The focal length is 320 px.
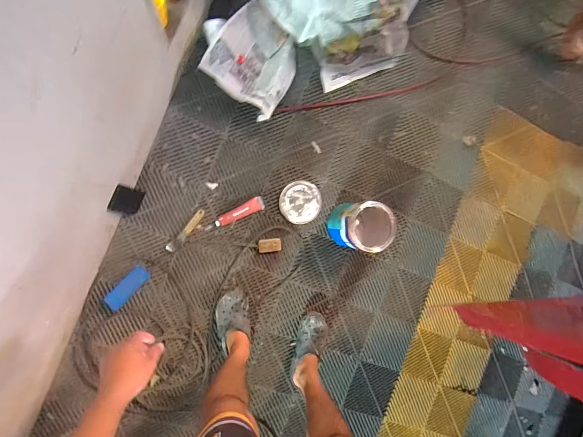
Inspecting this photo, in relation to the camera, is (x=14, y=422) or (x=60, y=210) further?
(x=14, y=422)

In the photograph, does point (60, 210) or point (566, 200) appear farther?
point (566, 200)

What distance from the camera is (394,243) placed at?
1.225 metres

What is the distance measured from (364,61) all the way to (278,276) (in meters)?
0.813

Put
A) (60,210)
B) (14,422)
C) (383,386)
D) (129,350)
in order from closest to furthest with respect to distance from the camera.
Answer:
(129,350)
(60,210)
(14,422)
(383,386)

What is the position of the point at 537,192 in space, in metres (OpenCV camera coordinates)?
(1.005, -0.108, 1.295)

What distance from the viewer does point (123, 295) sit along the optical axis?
99.8cm

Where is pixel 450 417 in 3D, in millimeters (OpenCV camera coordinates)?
(646, 805, 1285)

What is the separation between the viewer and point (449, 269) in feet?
4.181

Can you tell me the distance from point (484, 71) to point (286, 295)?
3.660ft

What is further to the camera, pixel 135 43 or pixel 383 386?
pixel 383 386

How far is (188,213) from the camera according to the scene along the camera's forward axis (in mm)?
1059

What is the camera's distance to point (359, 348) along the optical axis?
1219mm

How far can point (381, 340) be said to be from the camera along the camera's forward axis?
4.049 feet

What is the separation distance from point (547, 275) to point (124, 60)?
66.36 inches

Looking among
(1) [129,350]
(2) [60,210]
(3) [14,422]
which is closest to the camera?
(1) [129,350]

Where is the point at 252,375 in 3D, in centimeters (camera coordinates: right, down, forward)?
(-14.1, 56.1, 113.4)

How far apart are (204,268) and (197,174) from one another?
321 mm

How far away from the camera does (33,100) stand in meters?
0.414

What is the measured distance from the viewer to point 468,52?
3.757 ft

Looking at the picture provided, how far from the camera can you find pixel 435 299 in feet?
4.159

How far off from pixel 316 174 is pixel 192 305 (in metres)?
0.627

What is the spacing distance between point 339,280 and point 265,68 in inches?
30.93
